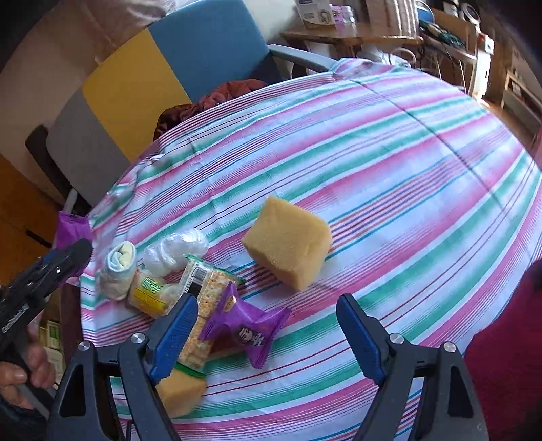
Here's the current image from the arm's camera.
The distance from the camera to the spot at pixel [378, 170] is 21 centimetres.
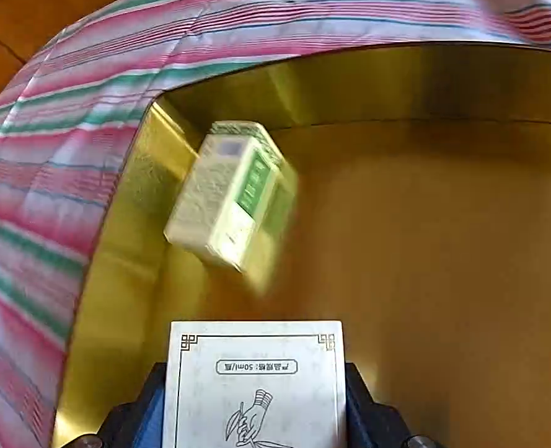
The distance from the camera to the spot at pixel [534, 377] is 12 centimetres.
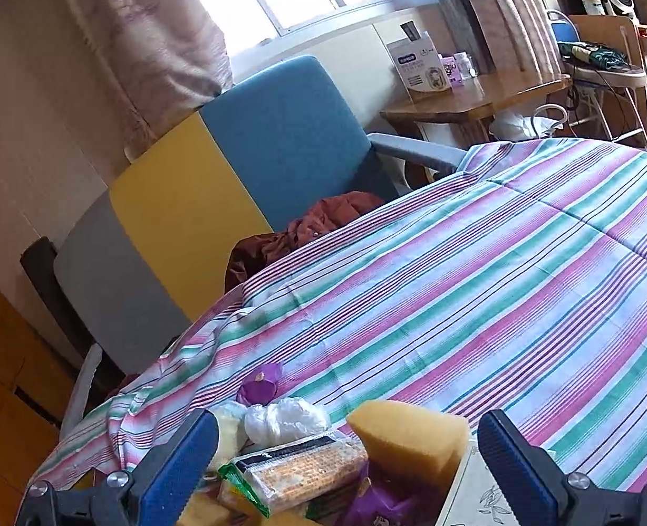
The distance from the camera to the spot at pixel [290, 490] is 15 centimetres.
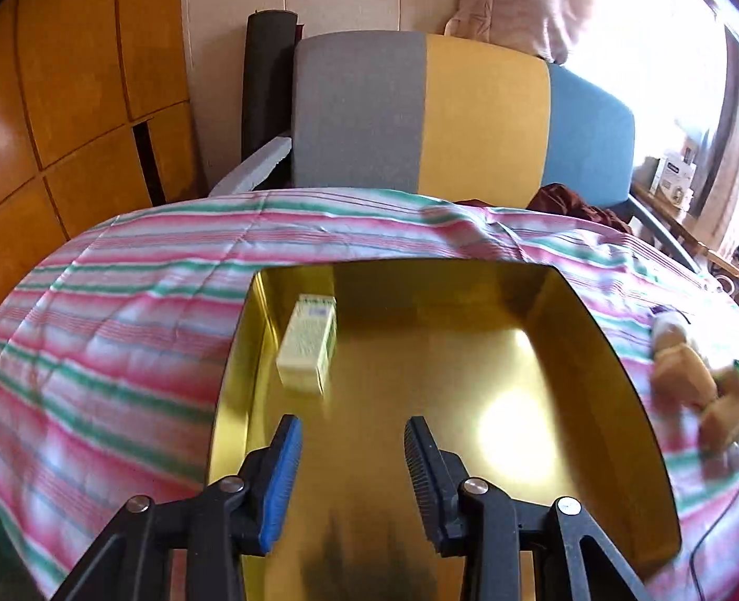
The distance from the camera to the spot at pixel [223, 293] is 31 centimetres.
